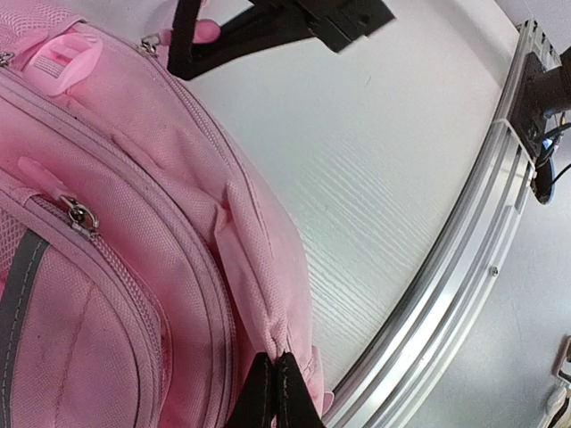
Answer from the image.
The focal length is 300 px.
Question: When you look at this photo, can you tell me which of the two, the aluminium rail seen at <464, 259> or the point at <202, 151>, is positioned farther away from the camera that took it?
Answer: Farther: the aluminium rail seen at <464, 259>

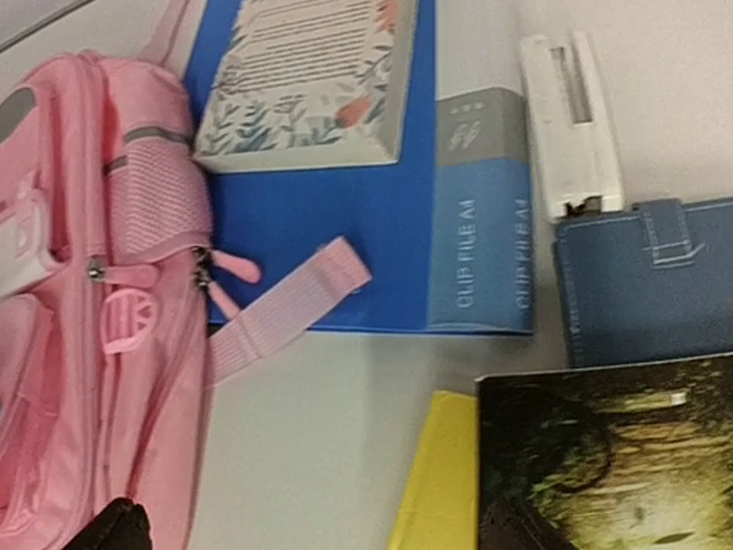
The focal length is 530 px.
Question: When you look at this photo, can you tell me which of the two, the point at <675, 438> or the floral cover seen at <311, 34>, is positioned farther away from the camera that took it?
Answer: Farther: the floral cover seen at <311, 34>

